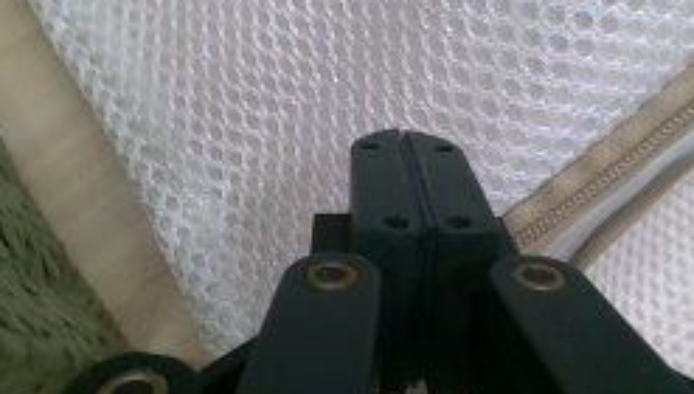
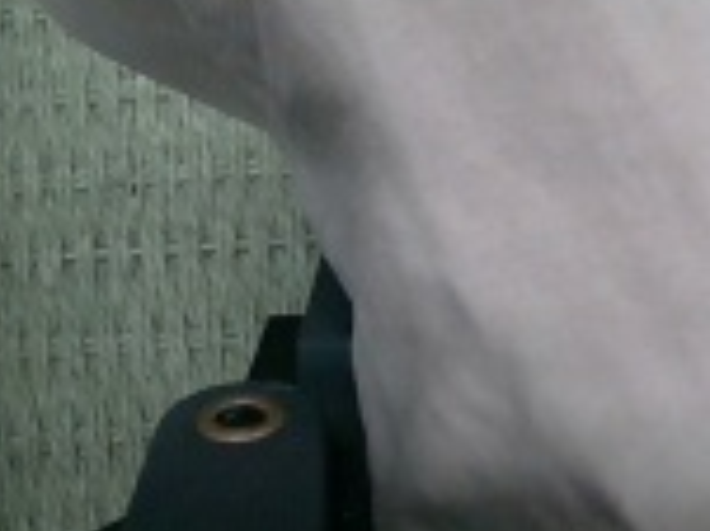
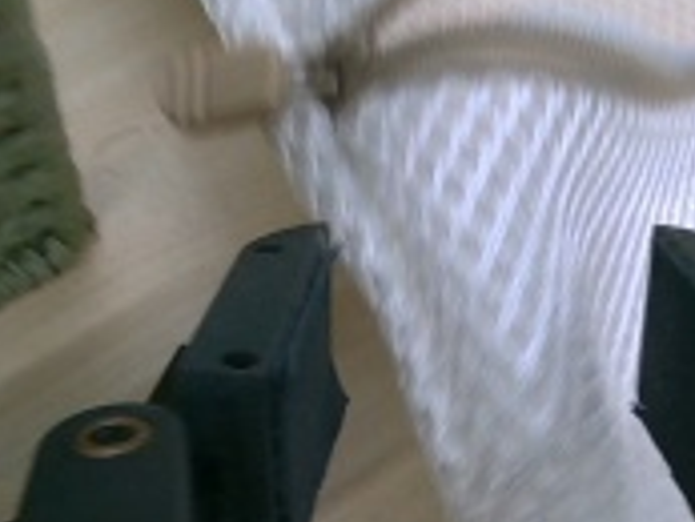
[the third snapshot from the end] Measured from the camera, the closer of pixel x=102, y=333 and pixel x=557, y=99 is pixel x=102, y=333.
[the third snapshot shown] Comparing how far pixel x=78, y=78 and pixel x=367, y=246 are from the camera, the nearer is pixel x=367, y=246.
